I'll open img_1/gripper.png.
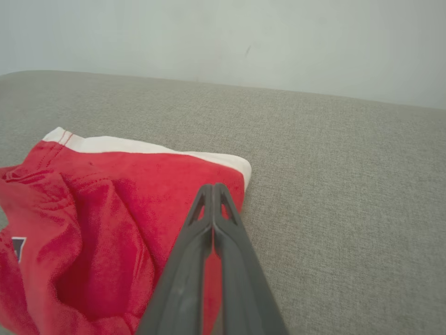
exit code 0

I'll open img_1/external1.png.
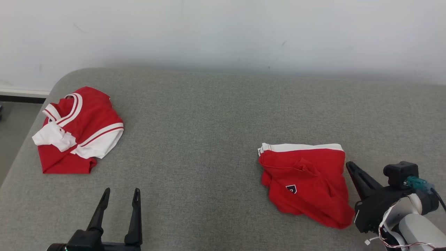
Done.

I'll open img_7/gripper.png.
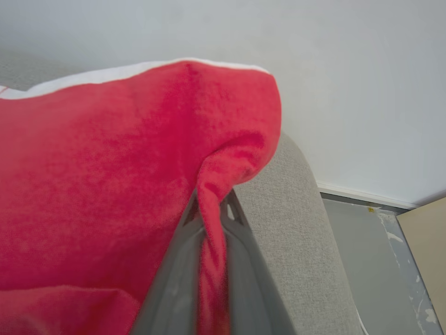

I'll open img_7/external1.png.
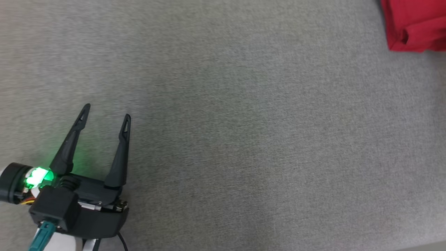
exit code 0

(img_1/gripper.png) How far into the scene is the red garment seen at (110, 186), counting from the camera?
It's 15.0 cm away.
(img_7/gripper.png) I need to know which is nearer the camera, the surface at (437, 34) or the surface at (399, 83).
The surface at (437, 34) is closer to the camera.
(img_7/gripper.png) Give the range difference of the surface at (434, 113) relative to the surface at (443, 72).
6.4 cm more distance.
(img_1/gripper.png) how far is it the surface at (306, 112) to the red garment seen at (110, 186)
roughly 23.7 cm
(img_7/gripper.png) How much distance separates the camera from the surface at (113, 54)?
The camera is 32.0 cm from the surface at (113, 54).
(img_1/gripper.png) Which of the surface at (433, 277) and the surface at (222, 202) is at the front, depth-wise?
The surface at (222, 202), I think.
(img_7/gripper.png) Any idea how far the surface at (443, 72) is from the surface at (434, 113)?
They're about 9.4 cm apart.
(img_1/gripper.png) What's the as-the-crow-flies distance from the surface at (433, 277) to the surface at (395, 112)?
Roughly 21.7 cm in a straight line.
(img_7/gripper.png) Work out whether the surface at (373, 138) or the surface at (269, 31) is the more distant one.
The surface at (373, 138), it's more distant.
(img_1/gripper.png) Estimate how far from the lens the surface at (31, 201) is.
The depth is 13.5 cm.
